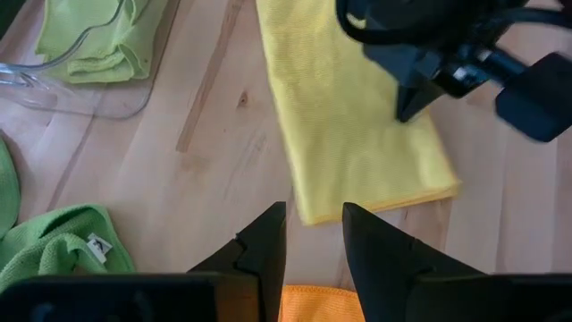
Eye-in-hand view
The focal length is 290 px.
Measured at the fingertips, my distance to the yellow towel at column 368, row 161 is 17.6 cm.
In the gripper's forward direction, the gap from the tips to the green towel at column 112, row 58 measures 19.7 cm.
In gripper coordinates, the vertical delta from the gripper's pointing axis to the green towel at column 112, row 58 is 5.6 cm up.
The green towel at column 112, row 58 is positioned to the gripper's left.
